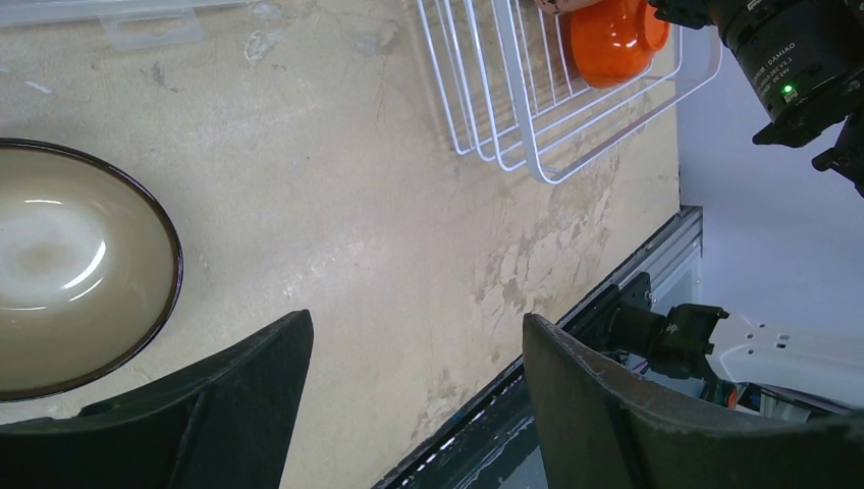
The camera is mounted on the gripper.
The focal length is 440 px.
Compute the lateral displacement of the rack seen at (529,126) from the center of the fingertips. 6.7 cm to the right
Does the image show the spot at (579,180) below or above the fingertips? Above
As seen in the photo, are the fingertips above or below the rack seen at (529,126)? Below
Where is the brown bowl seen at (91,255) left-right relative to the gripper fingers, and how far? 18.7 cm to the left
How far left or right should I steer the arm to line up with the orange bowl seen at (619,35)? 17.8 cm to the right
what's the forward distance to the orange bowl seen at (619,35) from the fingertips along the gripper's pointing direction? Approximately 34.0 cm
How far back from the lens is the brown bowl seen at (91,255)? Approximately 24.3 cm
